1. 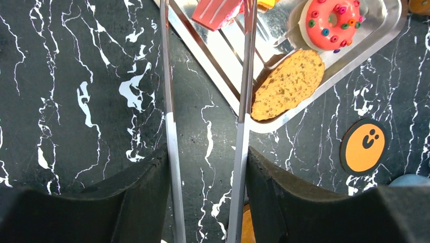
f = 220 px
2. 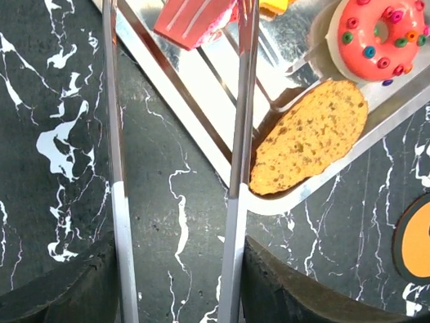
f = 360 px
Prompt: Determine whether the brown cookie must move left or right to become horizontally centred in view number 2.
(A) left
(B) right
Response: A

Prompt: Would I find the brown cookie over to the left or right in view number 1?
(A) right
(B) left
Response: A

